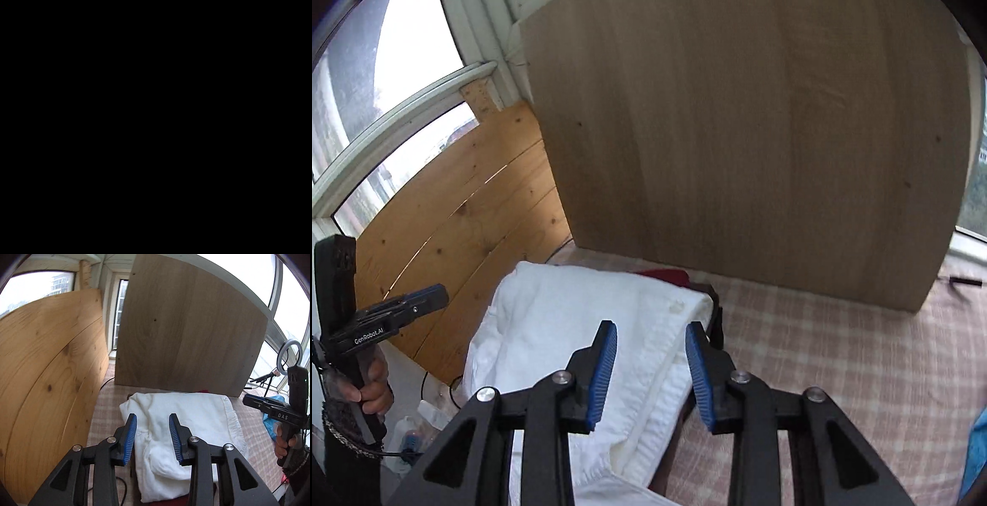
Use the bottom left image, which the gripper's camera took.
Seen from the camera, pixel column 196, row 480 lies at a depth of 4.0 centimeters.
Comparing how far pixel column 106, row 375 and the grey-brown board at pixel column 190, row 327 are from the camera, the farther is pixel column 106, row 375.
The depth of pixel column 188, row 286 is 21.5 centimeters.
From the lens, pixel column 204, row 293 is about 22.5 centimeters away.
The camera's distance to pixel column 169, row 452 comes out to 16.0 centimeters.
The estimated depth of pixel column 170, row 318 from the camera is 26.6 centimeters.
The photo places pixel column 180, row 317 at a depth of 26.5 centimeters.
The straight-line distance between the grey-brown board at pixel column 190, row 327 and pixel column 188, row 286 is 11.7 centimeters.
